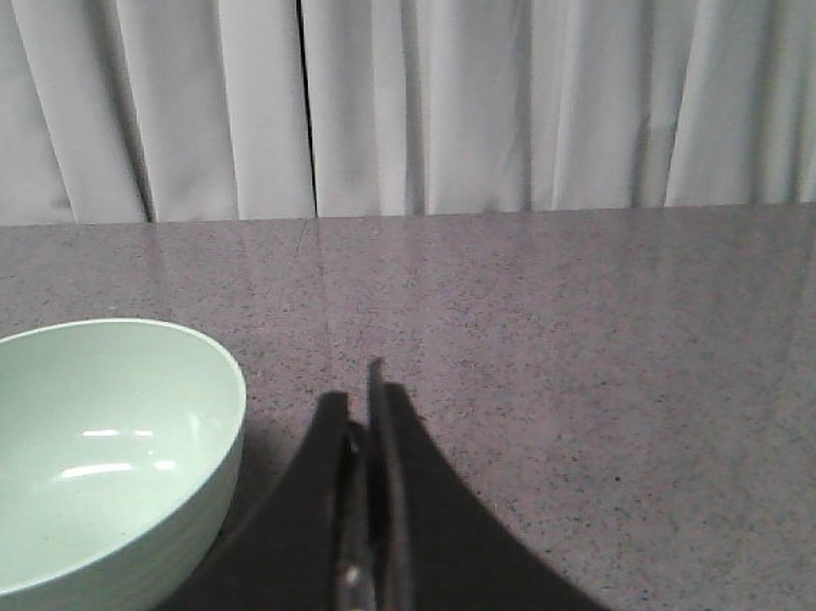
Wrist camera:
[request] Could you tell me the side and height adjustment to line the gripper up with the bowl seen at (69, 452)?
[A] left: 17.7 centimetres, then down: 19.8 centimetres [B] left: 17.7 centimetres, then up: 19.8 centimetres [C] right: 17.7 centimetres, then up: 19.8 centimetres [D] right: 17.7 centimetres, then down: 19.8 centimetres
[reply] A
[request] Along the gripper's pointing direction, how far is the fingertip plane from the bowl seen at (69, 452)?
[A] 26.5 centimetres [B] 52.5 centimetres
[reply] A
